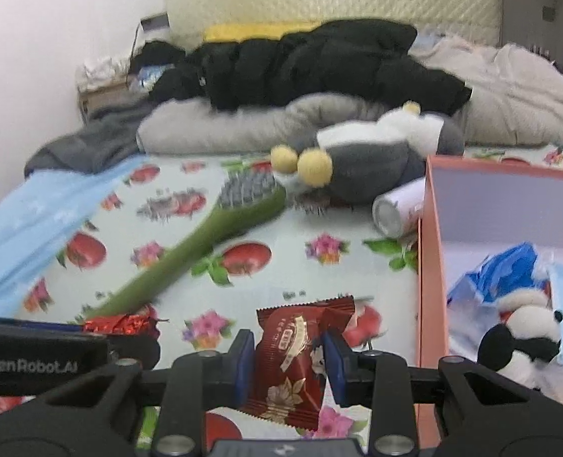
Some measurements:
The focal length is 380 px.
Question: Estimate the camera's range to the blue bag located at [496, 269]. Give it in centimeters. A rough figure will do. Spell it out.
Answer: Thirty-three centimetres

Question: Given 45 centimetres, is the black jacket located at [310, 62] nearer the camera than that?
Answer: No

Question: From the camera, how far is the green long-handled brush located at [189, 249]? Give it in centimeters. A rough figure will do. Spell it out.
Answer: Forty-nine centimetres

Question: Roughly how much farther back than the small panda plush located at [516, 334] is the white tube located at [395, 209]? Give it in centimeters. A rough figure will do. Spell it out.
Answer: Nineteen centimetres

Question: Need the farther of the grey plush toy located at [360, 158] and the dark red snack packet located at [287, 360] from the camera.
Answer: The grey plush toy

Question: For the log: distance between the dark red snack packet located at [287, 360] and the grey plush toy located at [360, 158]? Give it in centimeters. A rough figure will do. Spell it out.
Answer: Thirty-nine centimetres

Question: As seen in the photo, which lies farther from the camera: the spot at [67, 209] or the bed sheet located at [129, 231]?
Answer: The spot at [67, 209]

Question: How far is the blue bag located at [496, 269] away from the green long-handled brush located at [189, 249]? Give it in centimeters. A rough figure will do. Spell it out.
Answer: Thirty-seven centimetres

